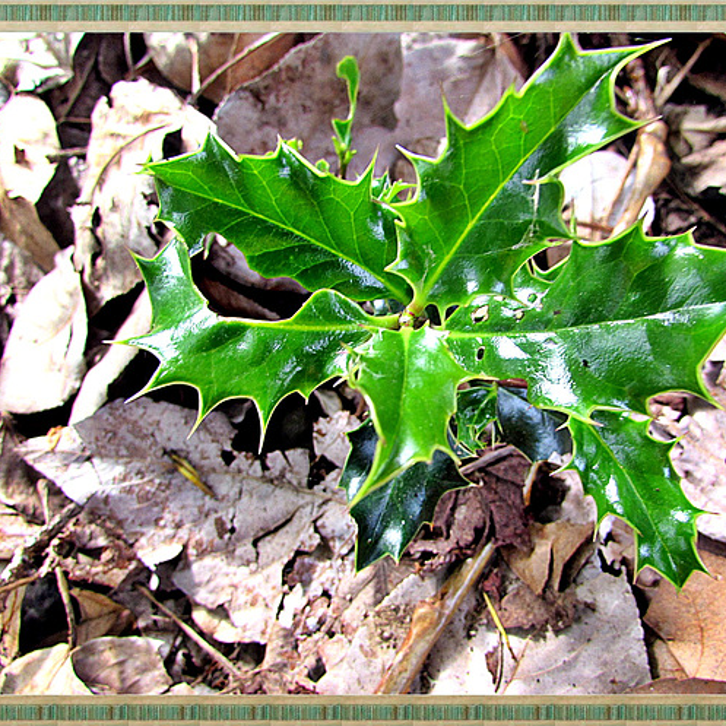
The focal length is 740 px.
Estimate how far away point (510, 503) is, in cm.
20.9
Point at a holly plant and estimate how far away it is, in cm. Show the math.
Location: (459, 310)
Opposite edges: (138, 263), (698, 363)
Size in pixels = √((698 - 138)² + (363 - 263)²) = 569 px
Physical size ≈ 11.4 cm
Depth = focal length × physical size / size in pixels = 740 × 11.4 / 569 = 14.8 cm
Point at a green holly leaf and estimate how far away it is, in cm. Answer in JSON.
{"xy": [612, 323], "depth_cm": 14.3}
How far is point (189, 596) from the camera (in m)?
0.214
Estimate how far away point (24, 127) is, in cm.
22.8
